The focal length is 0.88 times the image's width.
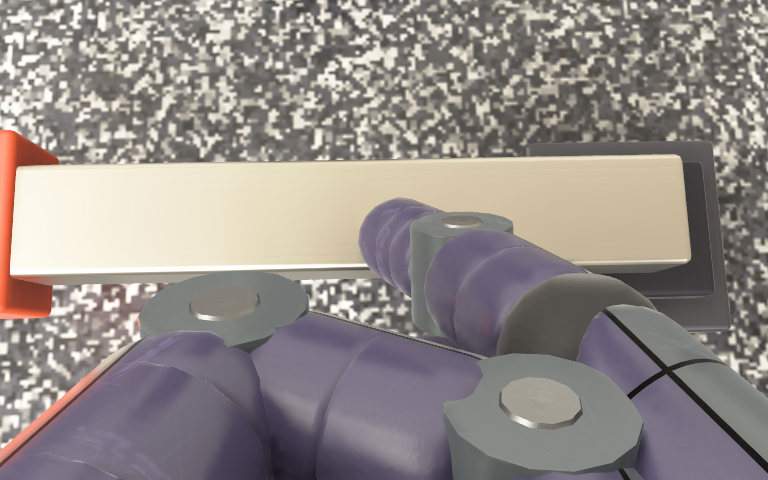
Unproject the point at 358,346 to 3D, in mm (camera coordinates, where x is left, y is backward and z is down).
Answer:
(3, -76, 12)

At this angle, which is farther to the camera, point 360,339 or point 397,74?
point 397,74

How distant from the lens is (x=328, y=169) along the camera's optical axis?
0.168 m

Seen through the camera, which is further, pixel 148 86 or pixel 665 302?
pixel 148 86

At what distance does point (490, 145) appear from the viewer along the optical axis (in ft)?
0.867

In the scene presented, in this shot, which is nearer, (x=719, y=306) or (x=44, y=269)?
(x=44, y=269)

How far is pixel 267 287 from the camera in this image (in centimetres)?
9.0

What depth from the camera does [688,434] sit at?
61mm

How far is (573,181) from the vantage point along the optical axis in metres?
0.168

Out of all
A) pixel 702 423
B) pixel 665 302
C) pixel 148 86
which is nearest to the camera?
pixel 702 423

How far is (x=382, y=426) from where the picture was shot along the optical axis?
0.068 metres

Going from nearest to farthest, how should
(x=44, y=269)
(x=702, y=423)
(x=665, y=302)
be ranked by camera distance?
(x=702, y=423) → (x=44, y=269) → (x=665, y=302)

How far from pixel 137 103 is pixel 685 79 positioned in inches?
8.49

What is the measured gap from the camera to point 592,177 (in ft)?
0.553

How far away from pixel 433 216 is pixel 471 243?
21mm

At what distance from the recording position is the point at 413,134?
0.264 meters

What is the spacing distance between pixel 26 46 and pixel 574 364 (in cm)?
26.7

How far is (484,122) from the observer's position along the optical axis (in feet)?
0.871

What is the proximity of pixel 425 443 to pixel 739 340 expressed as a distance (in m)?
0.229

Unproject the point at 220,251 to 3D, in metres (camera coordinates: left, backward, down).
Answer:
(0.039, -0.164, 0.003)

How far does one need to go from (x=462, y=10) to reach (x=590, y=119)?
0.067 m

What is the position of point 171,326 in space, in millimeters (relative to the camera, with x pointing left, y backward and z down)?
(25, -80, 10)

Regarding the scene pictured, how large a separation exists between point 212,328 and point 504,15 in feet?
0.748
